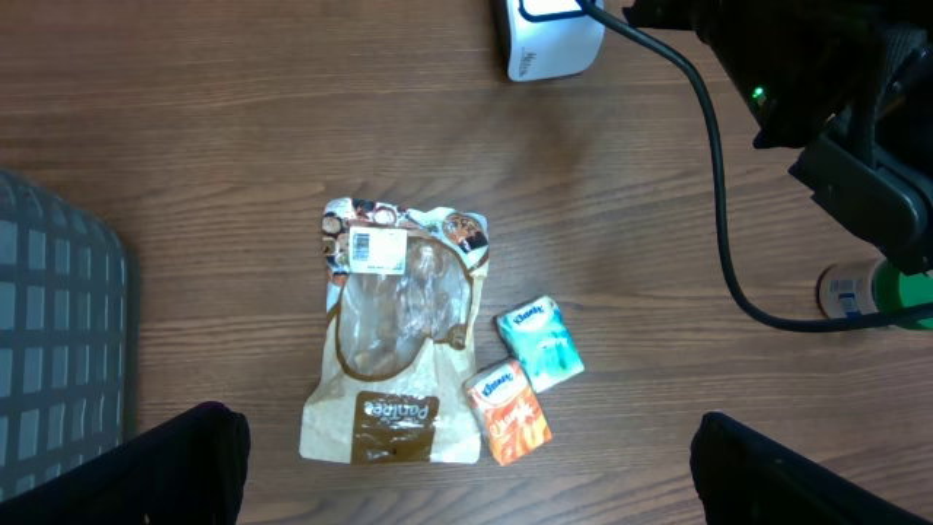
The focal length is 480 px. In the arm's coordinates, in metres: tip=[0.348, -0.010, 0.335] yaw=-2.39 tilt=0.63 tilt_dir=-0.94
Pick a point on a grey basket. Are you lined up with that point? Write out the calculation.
Grey basket: at (69, 290)
Where the gripper would land if it went straight down: (433, 363)
Error right in the image ≈ -0.244 m
Error up in the image ≈ 0.048 m
Image right, in the arm's axes = (cos(yaw), sin(yaw)) = (cos(-2.39), sin(-2.39)) = (-0.731, -0.683)
Image up, in the arm's axes = (-sin(yaw), cos(yaw)) = (0.683, -0.731)
Move = error right × image right + error up × image up = -0.244 × (-0.731, -0.683) + 0.048 × (0.683, -0.731) = (0.211, 0.132) m
Target = tip + move = (0.348, -0.010) + (0.211, 0.132) = (0.559, 0.122) m
Distance to move = √(0.211² + 0.132²) = 0.249 m
Lined up (within 0.02 m)? 0.249 ≥ 0.02, so no
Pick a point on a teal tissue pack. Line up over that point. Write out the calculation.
Teal tissue pack: at (532, 328)
Where the gripper would land if it went straight down: (433, 363)
Error right in the image ≈ 0.086 m
Error up in the image ≈ 0.031 m
Image right, in the arm's axes = (cos(yaw), sin(yaw)) = (cos(-2.39), sin(-2.39)) = (-0.731, -0.683)
Image up, in the arm's axes = (-sin(yaw), cos(yaw)) = (0.683, -0.731)
Move = error right × image right + error up × image up = 0.086 × (-0.731, -0.683) + 0.031 × (0.683, -0.731) = (-0.042, -0.081) m
Target = tip + move = (0.348, -0.010) + (-0.042, -0.081) = (0.306, -0.091) m
Distance to move = √((-0.042)² + (-0.081)²) = 0.091 m
Lined up already (within 0.02 m)? 0.091 ≥ 0.02, so no
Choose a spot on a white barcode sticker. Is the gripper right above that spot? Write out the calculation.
White barcode sticker: at (376, 242)
Where the gripper would land if it went straight down: (433, 363)
Error right in the image ≈ -0.051 m
Error up in the image ≈ 0.102 m
Image right, in the arm's axes = (cos(yaw), sin(yaw)) = (cos(-2.39), sin(-2.39)) = (-0.731, -0.683)
Image up, in the arm's axes = (-sin(yaw), cos(yaw)) = (0.683, -0.731)
Move = error right × image right + error up × image up = -0.051 × (-0.731, -0.683) + 0.102 × (0.683, -0.731) = (0.107, -0.040) m
Target = tip + move = (0.348, -0.010) + (0.107, -0.040) = (0.455, -0.050) m
Distance to move = √(0.107² + (-0.040)²) = 0.114 m
Lined up (within 0.02 m)? 0.114 ≥ 0.02, so no
